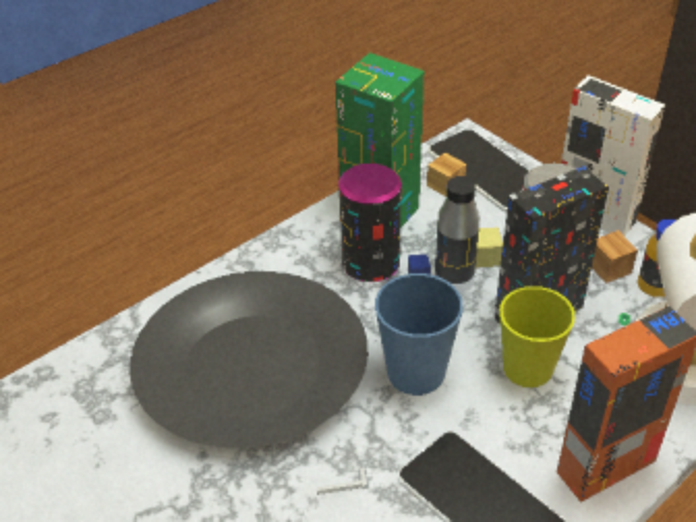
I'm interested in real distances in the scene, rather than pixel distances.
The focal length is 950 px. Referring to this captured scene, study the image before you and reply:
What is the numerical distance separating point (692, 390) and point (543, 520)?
21.1 cm

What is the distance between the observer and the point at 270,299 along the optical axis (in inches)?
40.72

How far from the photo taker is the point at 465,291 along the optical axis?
1049 mm

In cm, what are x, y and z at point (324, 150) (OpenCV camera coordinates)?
(-6.2, -29.6, 257.1)

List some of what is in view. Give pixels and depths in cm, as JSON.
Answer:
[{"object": "cup", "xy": [419, 315], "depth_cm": 95.5}, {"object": "box", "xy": [552, 237], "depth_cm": 91.0}, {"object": "plate", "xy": [249, 359], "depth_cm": 98.2}, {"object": "phone", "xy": [487, 508], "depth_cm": 83.8}]

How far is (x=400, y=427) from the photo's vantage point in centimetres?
91.7

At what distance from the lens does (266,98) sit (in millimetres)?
2752

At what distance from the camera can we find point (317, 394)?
939 millimetres

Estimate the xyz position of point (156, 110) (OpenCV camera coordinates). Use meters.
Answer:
(-0.526, -0.414, 2.714)

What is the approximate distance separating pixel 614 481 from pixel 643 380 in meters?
0.150

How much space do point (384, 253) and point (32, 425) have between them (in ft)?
1.278

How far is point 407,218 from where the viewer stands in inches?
44.62

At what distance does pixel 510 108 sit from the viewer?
106.36 inches

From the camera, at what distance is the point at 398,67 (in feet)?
3.375
